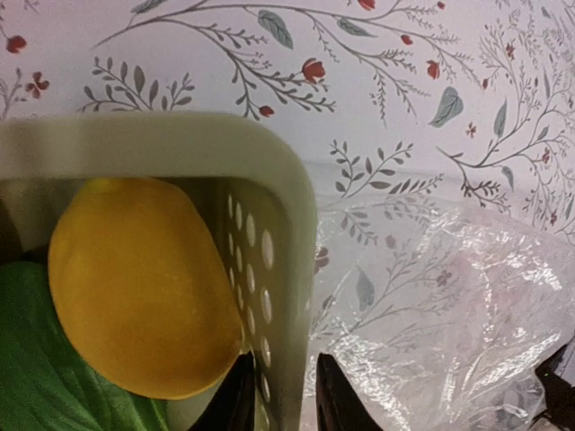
From the viewpoint of this photo, the spot at <473, 156> is 18 cm away.
Seen from the camera, the spot at <510, 197> lies at a depth of 20 cm.
The distance from the camera to the spot at <129, 212> comes out to 7 cm.
Measured from the camera, the spot at <108, 312> is 7 cm away.
Between the spot at <241, 364> and the spot at <510, 197>, the distance is 23 cm.
